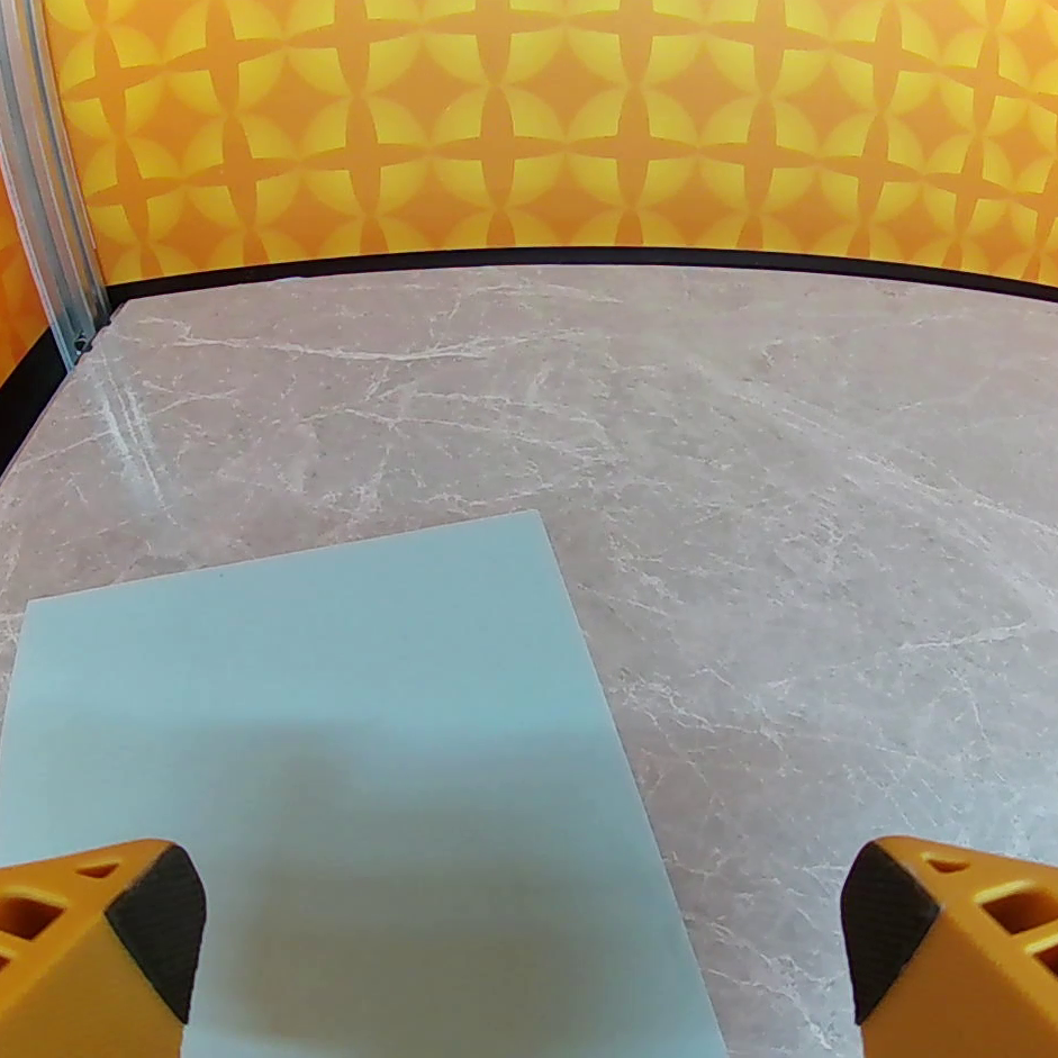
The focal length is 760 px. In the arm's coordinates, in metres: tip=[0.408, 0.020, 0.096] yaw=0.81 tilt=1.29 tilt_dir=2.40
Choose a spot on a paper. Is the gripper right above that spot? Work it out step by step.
Paper: at (374, 735)
Where the gripper would land: (484, 977)
Error right in the image ≈ -0.029 m
Error up in the image ≈ 0.069 m
Image right, in the arm's axes = (cos(yaw), sin(yaw)) = (cos(0.81), sin(0.81)) = (0.689, 0.724)
Image up, in the arm's axes = (-sin(yaw), cos(yaw)) = (-0.724, 0.689)
Move = error right · image right + error up · image up = -0.029 · (0.689, 0.724) + 0.069 · (-0.724, 0.689) = (-0.070, 0.027) m
New position = tip + move = (0.408, 0.020) + (-0.070, 0.027) = (0.338, 0.047) m
Length of the move = √((-0.070)² + 0.027²) = 0.075 m
Lined up (within 0.02 m)? 0.075 ≥ 0.02, so no
